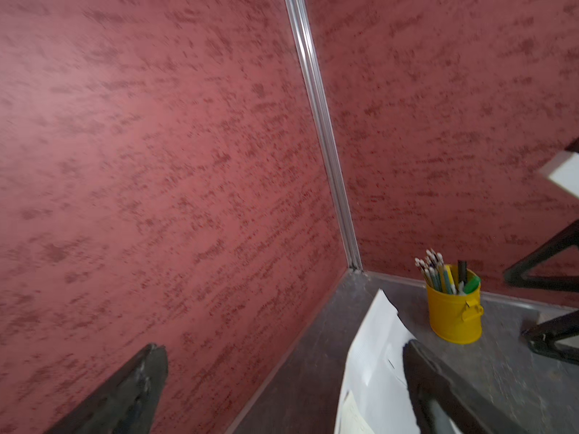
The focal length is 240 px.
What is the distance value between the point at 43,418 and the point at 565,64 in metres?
0.908

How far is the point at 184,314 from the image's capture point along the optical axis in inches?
16.73

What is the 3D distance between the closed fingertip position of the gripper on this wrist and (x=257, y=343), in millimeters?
513

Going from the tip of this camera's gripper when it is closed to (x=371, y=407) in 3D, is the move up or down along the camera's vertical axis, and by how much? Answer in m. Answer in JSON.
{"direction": "down", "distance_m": 0.140}

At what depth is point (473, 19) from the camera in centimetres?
45.7

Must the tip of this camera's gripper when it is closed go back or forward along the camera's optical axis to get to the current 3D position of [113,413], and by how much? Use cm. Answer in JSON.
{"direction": "back", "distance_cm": 2.8}

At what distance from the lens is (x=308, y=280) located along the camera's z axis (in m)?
0.691

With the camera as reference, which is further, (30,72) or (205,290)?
(205,290)

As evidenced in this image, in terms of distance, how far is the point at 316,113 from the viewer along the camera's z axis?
700mm

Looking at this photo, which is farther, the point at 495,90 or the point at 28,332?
the point at 495,90

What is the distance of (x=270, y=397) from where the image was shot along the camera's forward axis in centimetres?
51.9

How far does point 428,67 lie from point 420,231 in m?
0.382

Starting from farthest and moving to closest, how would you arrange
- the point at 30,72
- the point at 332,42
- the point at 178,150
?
the point at 332,42, the point at 178,150, the point at 30,72

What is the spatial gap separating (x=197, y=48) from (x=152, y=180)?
0.240m

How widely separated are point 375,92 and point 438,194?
28.5 cm

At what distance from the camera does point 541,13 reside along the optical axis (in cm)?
40.9

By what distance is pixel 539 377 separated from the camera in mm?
422

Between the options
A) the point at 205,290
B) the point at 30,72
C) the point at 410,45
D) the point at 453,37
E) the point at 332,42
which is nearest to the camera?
the point at 30,72

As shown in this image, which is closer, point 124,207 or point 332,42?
point 124,207

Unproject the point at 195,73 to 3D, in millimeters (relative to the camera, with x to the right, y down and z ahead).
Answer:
(-168, -240, 429)

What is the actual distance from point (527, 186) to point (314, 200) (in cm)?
46.0

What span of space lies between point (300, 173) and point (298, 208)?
0.090m

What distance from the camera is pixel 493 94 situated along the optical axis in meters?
0.484

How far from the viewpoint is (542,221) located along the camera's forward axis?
523 mm

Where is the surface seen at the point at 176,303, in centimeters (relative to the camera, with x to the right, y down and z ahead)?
(-19.5, 13.9, 41.3)

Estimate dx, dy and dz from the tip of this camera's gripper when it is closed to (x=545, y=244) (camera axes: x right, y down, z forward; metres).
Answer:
(0.252, -0.025, 0.150)

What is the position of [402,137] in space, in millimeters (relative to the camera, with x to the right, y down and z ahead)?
(281, -187, 617)
